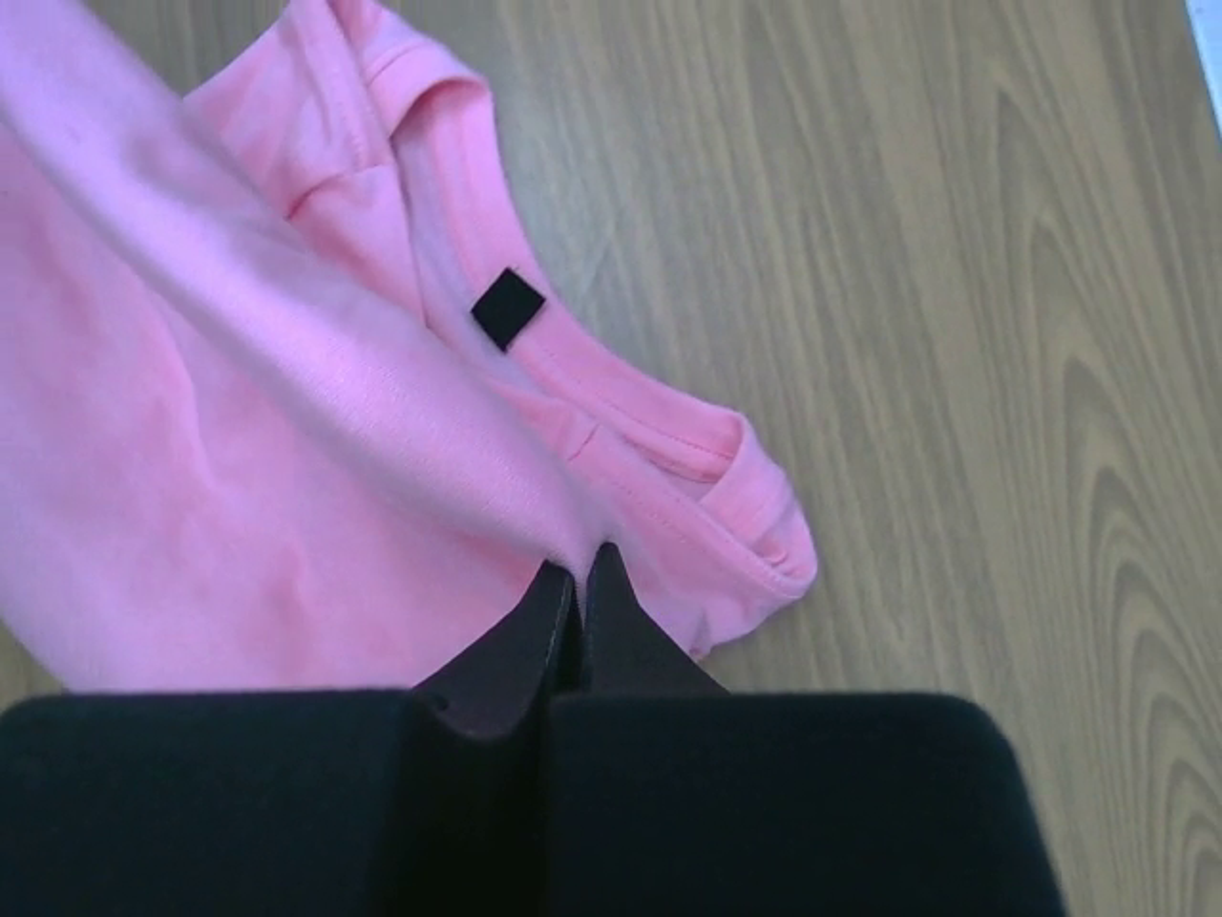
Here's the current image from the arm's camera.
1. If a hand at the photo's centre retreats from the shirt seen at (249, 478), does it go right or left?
right
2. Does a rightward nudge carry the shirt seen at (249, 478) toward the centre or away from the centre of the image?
toward the centre
